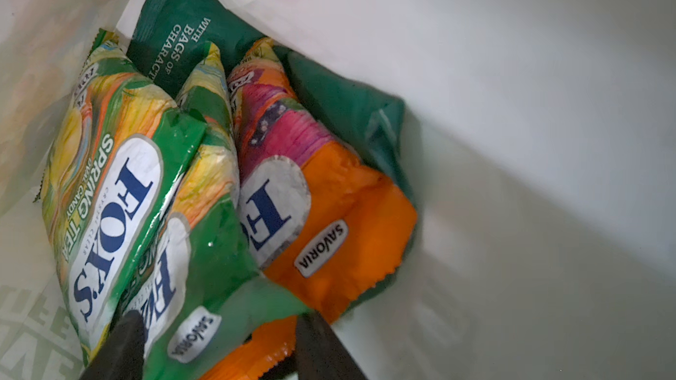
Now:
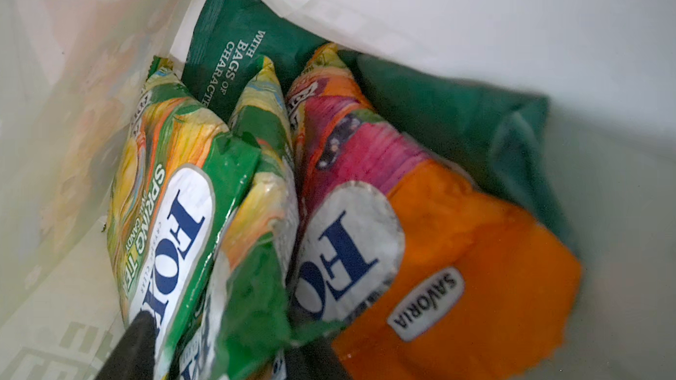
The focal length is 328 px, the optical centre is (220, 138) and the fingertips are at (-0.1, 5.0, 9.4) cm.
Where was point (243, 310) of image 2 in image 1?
[213, 255]
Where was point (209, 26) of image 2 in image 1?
[157, 6]
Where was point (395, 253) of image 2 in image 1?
[303, 211]
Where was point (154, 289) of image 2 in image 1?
[99, 249]
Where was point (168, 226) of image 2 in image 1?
[115, 191]
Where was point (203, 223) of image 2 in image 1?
[151, 187]
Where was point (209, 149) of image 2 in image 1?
[159, 122]
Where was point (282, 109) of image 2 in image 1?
[225, 92]
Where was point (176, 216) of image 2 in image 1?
[124, 182]
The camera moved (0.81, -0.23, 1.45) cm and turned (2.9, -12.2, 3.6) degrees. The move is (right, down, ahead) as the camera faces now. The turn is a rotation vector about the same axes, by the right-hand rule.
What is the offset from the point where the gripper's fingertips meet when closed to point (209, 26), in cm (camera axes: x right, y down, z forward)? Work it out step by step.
Same point in image 1: (157, 6)
Lens distortion: small
With the camera's turn undone = (157, 6) rotated by (-2.9, 12.2, -3.6) degrees = (221, 29)
Parallax in x = 221 − 209 = 12 px
Pixels from centre = 221 − 220 = 1 px
Depth = (focal length × move right − pixels from centre × move ahead) ÷ parallax = (328 × 0.81 − 1 × 1.45) ÷ 12 = (265.68 − 1.45) ÷ 12 = 264.23 ÷ 12 = 22.0 cm
Right of the camera ≈ -0.7 cm
Down from the camera ≈ -7.1 cm
Offset = (right, down, depth) − fingertips = (-0.7, -7.1, 22.0) − (-0.1, 5.0, 9.4) = (-0.6, -12.1, 12.6) cm
If I closed now, would that point be between the fingertips? no
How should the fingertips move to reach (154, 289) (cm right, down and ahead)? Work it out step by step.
Same point in image 1: (99, 249)
Lens distortion: small
With the camera's turn undone = (99, 249) rotated by (-2.9, 12.2, -3.6) degrees = (179, 267)
Parallax in x = 179 − 154 = 25 px
Pixels from centre = 179 − 220 = -41 px
Depth = (focal length × move right − pixels from centre × move ahead) ÷ parallax = (328 × 0.81 − (-41) × 1.45) ÷ 25 = (265.68 − (-59.45)) ÷ 25 = 325.13 ÷ 25 = 13.0 cm
Right of the camera ≈ -2.6 cm
Down from the camera ≈ 5.6 cm
Offset = (right, down, depth) − fingertips = (-2.6, 5.6, 13.0) − (-0.1, 5.0, 9.4) = (-2.5, 0.6, 3.6) cm
If I closed now, would that point be between the fingertips? no
